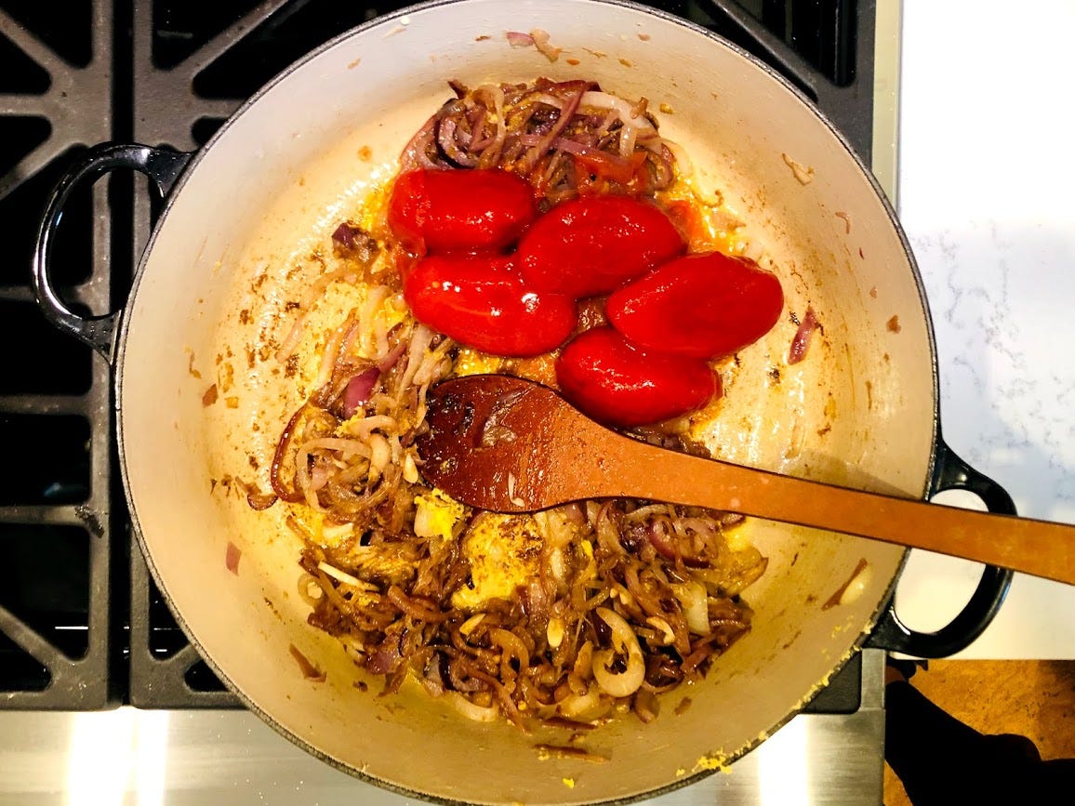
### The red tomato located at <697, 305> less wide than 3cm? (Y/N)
N

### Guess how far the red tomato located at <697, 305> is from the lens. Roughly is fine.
39cm

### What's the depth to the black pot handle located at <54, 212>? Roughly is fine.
36cm

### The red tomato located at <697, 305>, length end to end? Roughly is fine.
7cm

